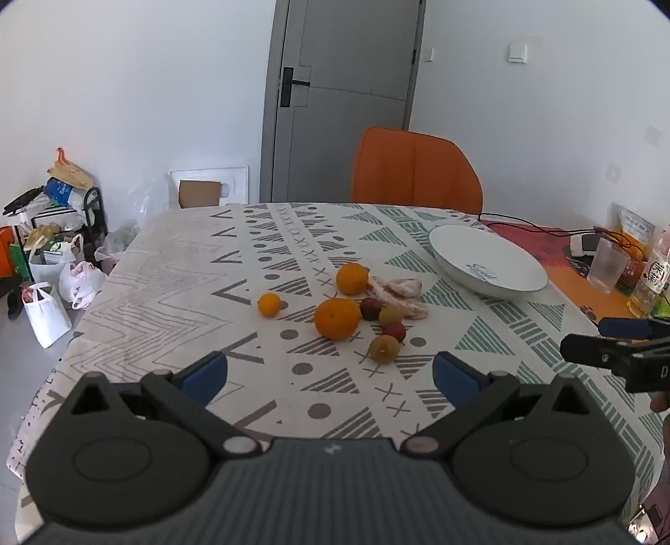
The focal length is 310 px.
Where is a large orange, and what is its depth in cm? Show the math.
Position in the image: (338, 315)
Edges: (315, 314), (358, 323)
Size in the image = sqrt((358 - 315)^2 + (323 - 314)^2) = 44 px
Real size: about 4.2 cm
Distance from the camera = focal length * real size / size in the image = 310 * 4.2 / 44 = 29.6 cm
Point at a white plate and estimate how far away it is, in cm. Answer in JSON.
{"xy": [478, 258], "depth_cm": 48.5}
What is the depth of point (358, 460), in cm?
5.4
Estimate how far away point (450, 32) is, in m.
1.181
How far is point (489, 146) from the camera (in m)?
1.145
